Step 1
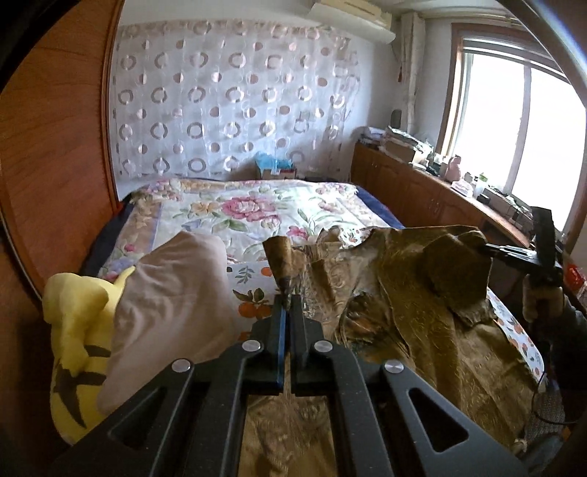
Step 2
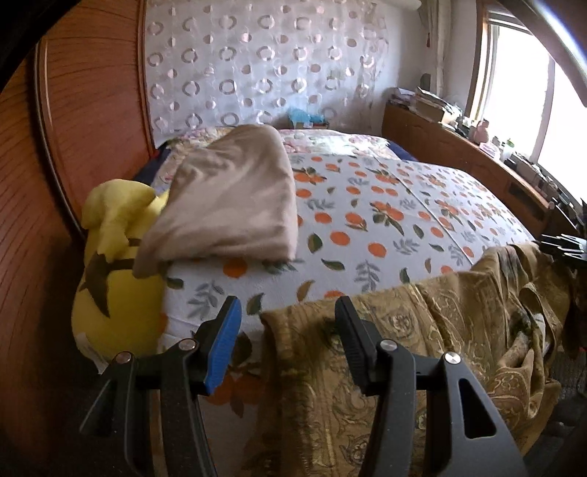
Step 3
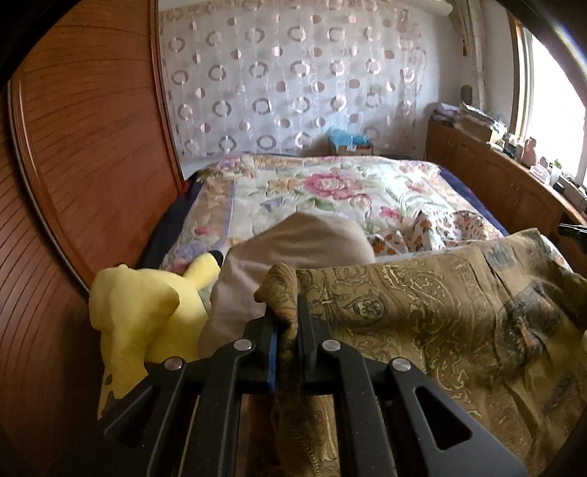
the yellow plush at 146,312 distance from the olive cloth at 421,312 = 30 cm
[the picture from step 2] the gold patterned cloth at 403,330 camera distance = 12 cm
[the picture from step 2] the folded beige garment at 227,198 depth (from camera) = 21 cm
